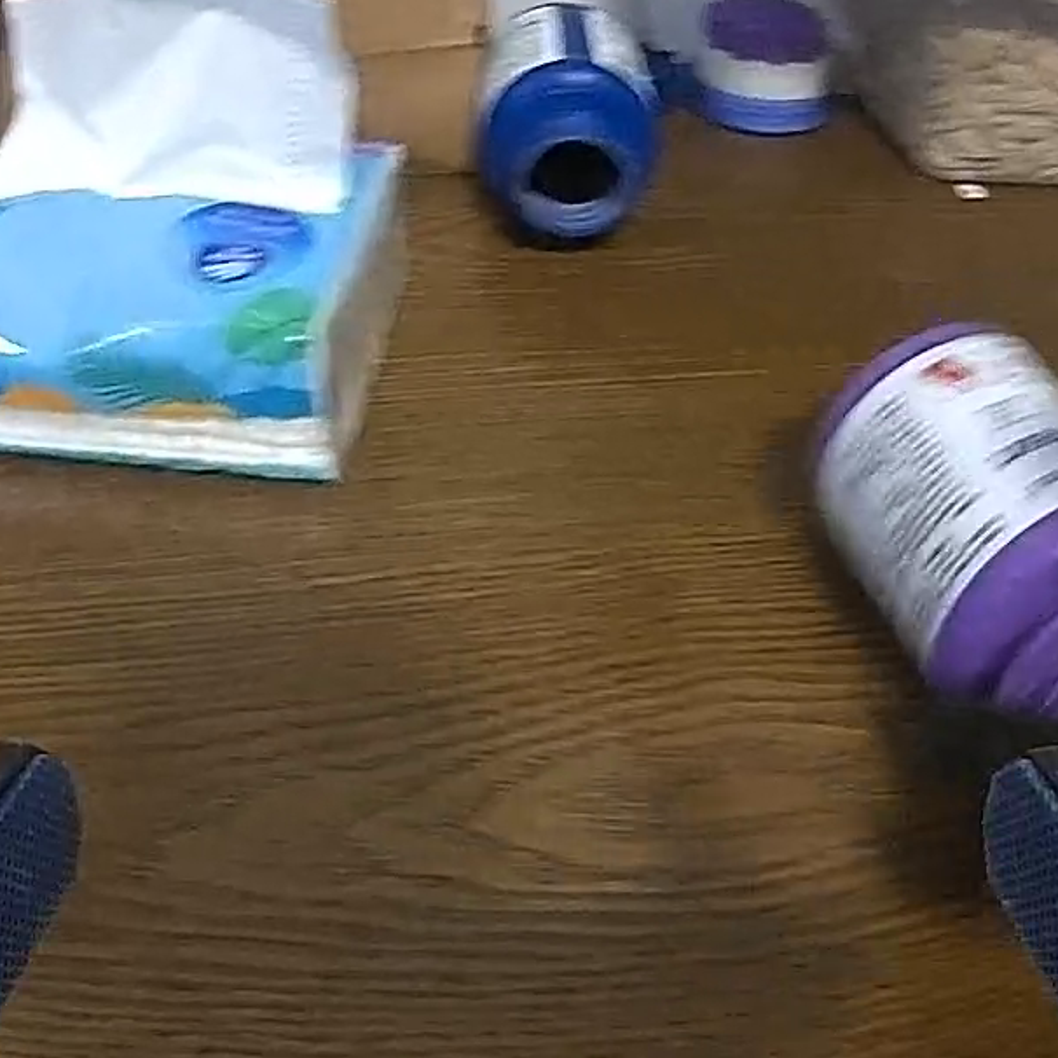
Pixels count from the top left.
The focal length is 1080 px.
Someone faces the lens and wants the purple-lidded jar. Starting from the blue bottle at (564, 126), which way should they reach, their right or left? Left.
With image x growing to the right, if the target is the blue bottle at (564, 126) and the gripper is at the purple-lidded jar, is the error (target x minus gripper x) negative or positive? Negative.
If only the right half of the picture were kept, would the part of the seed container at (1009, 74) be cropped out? No.
